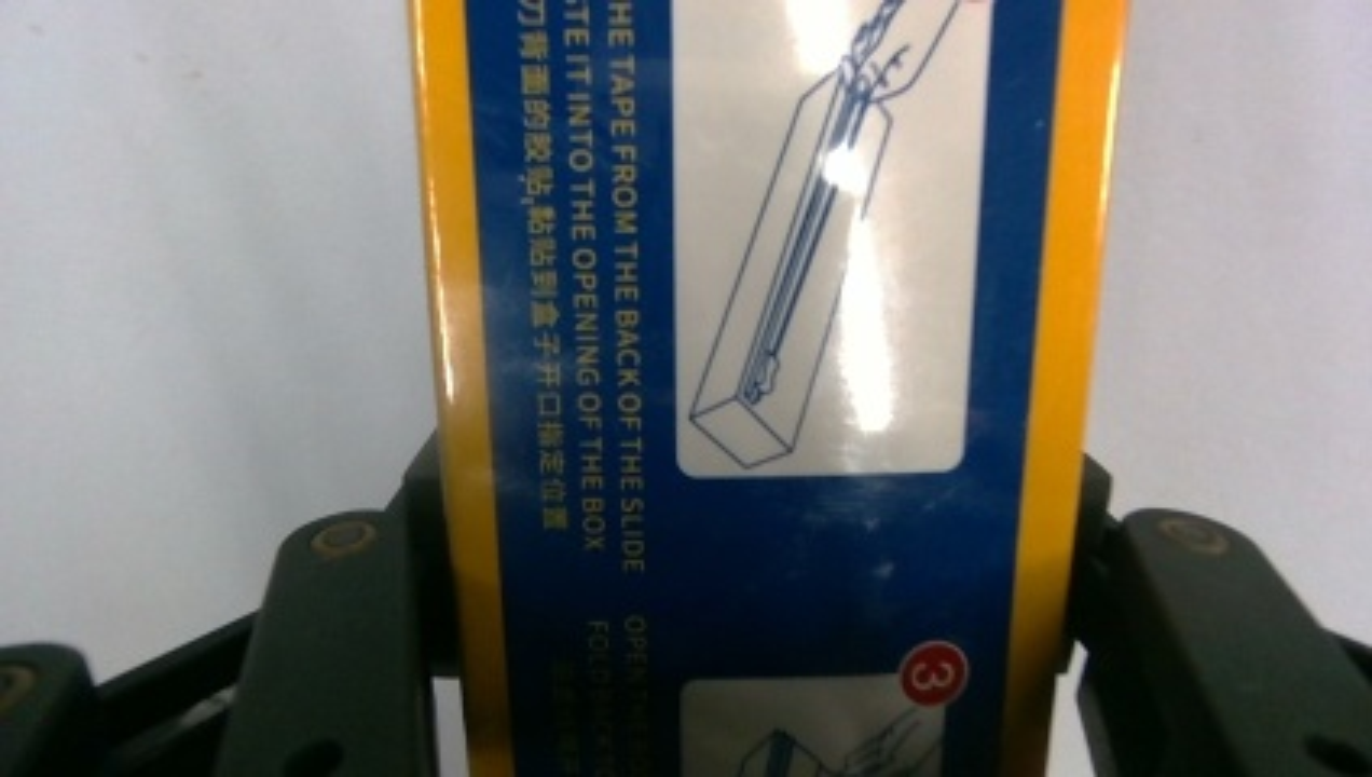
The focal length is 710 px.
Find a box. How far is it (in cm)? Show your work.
Pixel: (765, 195)
Opposite edges: (438, 388), (1085, 388)
Size in pixels = 1085 − 438 = 647 px
Actual size ≈ 6.4 cm
Distance = focal length × actual size / size in pixels = 710 × 6.4 / 647 = 7.0 cm
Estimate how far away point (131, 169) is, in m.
0.138
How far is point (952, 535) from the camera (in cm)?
7.2
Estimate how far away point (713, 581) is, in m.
0.072
